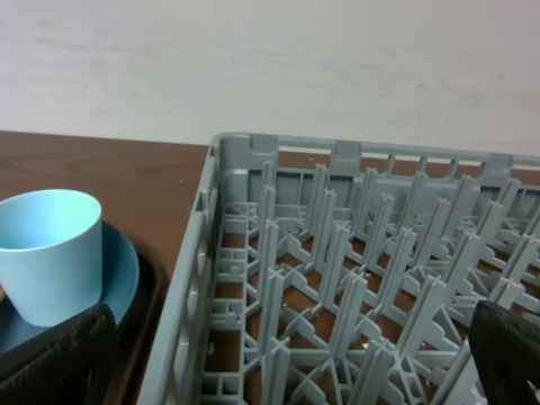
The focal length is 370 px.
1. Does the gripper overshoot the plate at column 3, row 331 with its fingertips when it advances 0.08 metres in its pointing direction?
no
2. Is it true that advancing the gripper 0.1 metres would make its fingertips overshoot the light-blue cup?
no
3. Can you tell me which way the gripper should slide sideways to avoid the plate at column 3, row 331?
right
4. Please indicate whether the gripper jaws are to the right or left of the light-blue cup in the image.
right
